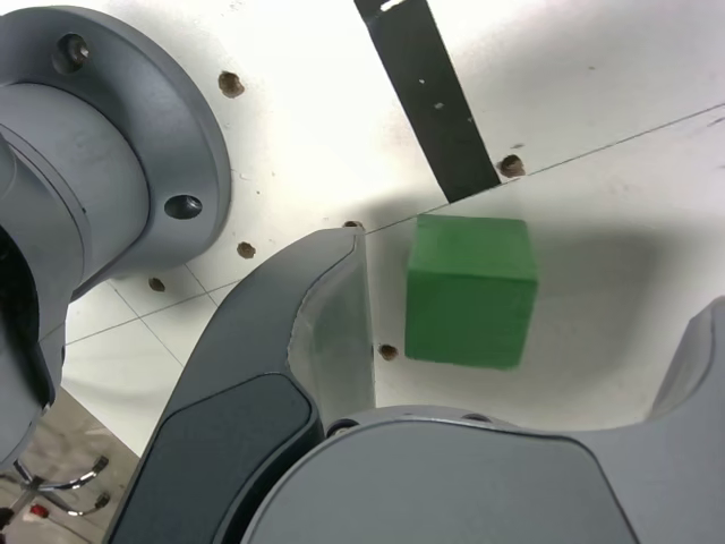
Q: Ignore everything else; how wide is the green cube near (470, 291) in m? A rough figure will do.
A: 0.04
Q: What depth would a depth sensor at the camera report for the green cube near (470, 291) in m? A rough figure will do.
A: 0.14
